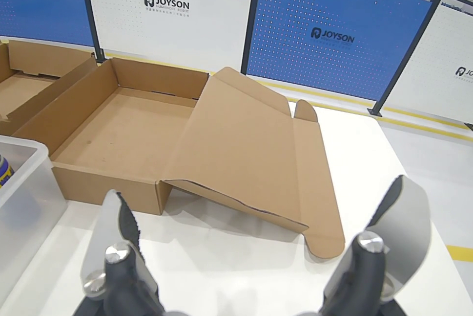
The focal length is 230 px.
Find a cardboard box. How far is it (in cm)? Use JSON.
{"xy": [137, 129], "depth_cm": 43.2}
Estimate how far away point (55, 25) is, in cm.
218.0
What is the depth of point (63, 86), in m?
0.411
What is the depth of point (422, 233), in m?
0.080
